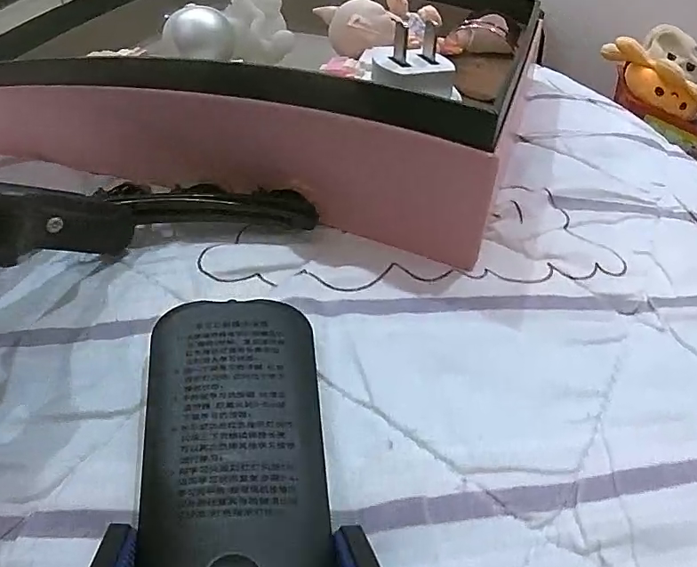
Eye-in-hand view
Let me know the depth of the spot at pixel (556, 494). I need it in centimeters. -> 12.9
Is distance camera to the spot at pixel (274, 159) smaller than 50 cm? -> yes
distance from camera to the spot at pixel (499, 491), in centimeters? -> 12.8
dist the spot at pixel (274, 159) to the spot at pixel (499, 491), in centimeters? -> 13.4
farther from camera: the spot at pixel (354, 344) than the spot at pixel (366, 196)? -> no
Estimate the true distance between the spot at pixel (304, 257) and the spot at pixel (366, 196). I need it in centimeters. -> 3.1
What's the camera depth reading for the spot at pixel (304, 257), in centimeters? -> 19.0
How far away does the spot at pixel (389, 311) sit from the point where this was shot, in centimeters? -> 17.2
